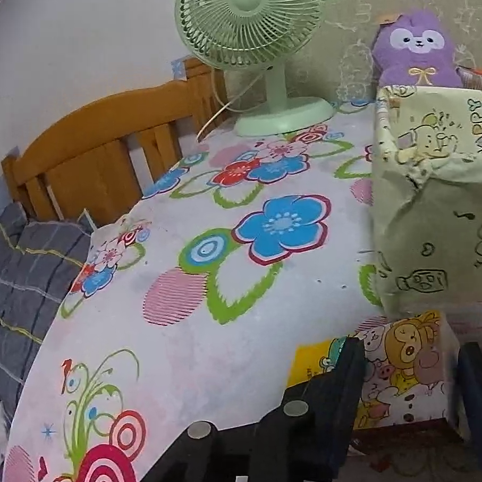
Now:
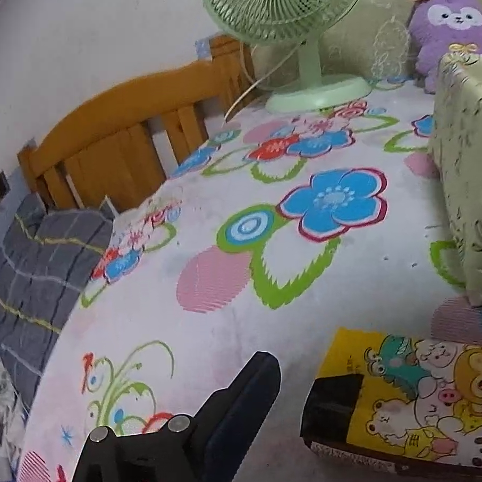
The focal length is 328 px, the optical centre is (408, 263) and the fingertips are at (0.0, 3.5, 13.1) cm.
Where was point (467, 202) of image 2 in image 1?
[376, 233]
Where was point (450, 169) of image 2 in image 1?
[374, 200]
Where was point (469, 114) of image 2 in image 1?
[376, 155]
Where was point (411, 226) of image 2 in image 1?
[345, 251]
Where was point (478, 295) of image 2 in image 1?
[392, 314]
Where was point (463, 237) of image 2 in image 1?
[376, 264]
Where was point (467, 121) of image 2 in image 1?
[376, 160]
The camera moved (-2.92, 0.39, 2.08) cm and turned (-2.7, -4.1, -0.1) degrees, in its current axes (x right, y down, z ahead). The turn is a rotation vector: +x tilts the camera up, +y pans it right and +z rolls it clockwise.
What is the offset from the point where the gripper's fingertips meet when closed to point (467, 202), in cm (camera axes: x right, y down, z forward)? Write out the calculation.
In image 1: (376, 233)
Lens distortion: small
With the camera's turn undone = (376, 233) rotated by (2.7, 4.1, 0.1) degrees = (400, 217)
Disparity in x = 400 - 467 = -67 px
Pixels from centre = 400 - 408 = -8 px
Depth = (focal length × move right - pixels from centre × move ahead) / disparity = (328 × (-2.92) - (-8) × 2.08) / (-67) = (-957.76 - (-16.64)) / (-67) = -941.12 / (-67) = 14.0 cm
Right of the camera = (x - centre x) × depth / focal length = (467 - 408) × 14.0 / 328 = 2.5 cm
Down from the camera = (y - centre y) × depth / focal length = (202 - 263) × 14.0 / 328 = -2.6 cm
From the fingertips = (right, down, depth) - fingertips = (2.5, -2.6, 14.0) - (0.0, 3.5, 13.1) = (2.5, -6.1, 0.9) cm
Between the fingers? no
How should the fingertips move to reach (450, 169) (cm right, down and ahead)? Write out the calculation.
In image 1: (374, 200)
Lens distortion: small
With the camera's turn undone = (374, 200) rotated by (2.7, 4.1, 0.1) degrees = (397, 184)
Disparity in x = 397 - 450 = -53 px
Pixels from centre = 397 - 408 = -11 px
Depth = (focal length × move right - pixels from centre × move ahead) / disparity = (328 × (-2.92) - (-11) × 2.08) / (-53) = (-957.76 - (-22.88)) / (-53) = -934.88 / (-53) = 17.6 cm
Right of the camera ≈ 2.3 cm
Down from the camera ≈ -5.2 cm
From the fingertips = (right, down, depth) - fingertips = (2.3, -5.2, 17.6) - (0.0, 3.5, 13.1) = (2.3, -8.7, 4.5) cm
Between the fingers? no
